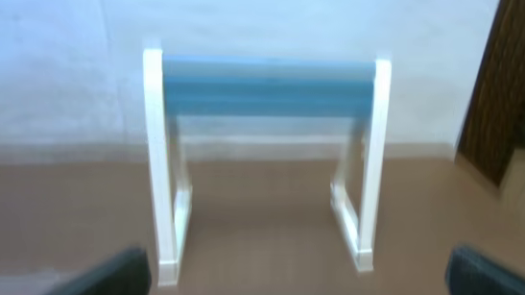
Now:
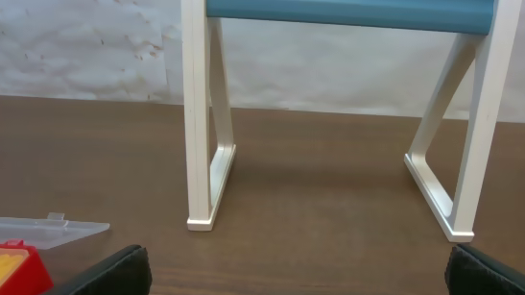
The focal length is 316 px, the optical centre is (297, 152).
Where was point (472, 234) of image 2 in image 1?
[371, 251]
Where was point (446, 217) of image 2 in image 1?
[354, 240]
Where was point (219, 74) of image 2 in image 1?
[175, 142]
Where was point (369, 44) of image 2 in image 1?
hidden
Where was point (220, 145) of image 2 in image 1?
[179, 190]
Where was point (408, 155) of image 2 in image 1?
[332, 186]
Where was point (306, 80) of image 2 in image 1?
[249, 119]
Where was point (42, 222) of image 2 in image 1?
[34, 277]
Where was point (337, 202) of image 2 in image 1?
[276, 232]
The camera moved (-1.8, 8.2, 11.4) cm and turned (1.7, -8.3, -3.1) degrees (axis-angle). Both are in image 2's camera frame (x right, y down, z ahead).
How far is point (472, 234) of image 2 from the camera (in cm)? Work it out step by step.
In image 1: (371, 251)
Lens distortion: small
With the camera's turn undone = (371, 251) rotated by (-1.7, 8.3, 3.1) degrees = (416, 272)
Disparity in x = 416 - 472 = -56 px
Pixels from centre = 416 - 297 = 119 px
Depth = (focal length * move right - pixels from centre * move ahead) / disparity = (316 * (-1.8) - 119 * 11.4) / (-56) = (-568.8 - 1356.6) / (-56) = -1925.4 / (-56) = 34.4 cm
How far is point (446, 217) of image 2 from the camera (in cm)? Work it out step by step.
In image 1: (354, 240)
Lens distortion: small
With the camera's turn undone = (354, 240) rotated by (-1.7, 8.3, 3.1) degrees = (398, 258)
Disparity in x = 398 - 446 = -48 px
Pixels from centre = 398 - 297 = 101 px
Depth = (focal length * move right - pixels from centre * move ahead) / disparity = (316 * (-1.8) - 101 * 11.4) / (-48) = (-568.8 - 1151.4) / (-48) = -1720.2 / (-48) = 35.8 cm
